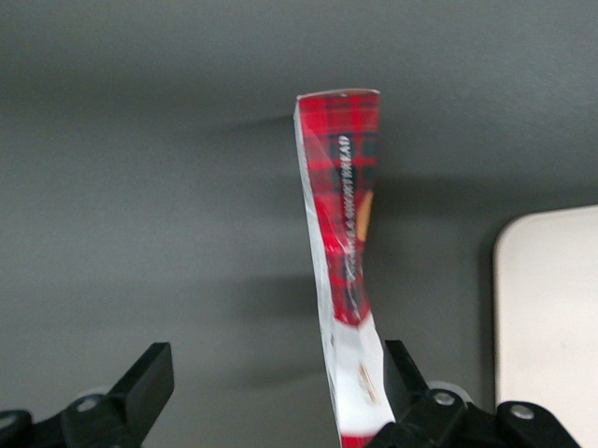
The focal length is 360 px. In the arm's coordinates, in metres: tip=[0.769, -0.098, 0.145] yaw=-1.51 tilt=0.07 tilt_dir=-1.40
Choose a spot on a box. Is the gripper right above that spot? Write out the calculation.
Box: pixel (341, 206)
Where the gripper would land: (273, 266)
Offset right in the image ≈ 0.035 m
Offset up in the image ≈ 0.059 m
Image right, in the arm's axes = (cos(yaw), sin(yaw)) = (cos(-1.51), sin(-1.51)) = (0.061, -0.998)
Image up, in the arm's axes = (-sin(yaw), cos(yaw)) = (0.998, 0.061)
Move = offset right × image right + offset up × image up = 0.035 × (0.061, -0.998) + 0.059 × (0.998, 0.061) = (0.061, -0.031) m
Goal = tip + move = (0.769, -0.098) + (0.061, -0.031) = (0.830, -0.129) m
Length of the move = √(0.061² + (-0.031)²) = 0.068 m
Lined up (within 0.02 m)? 0.068 ≥ 0.02, so no
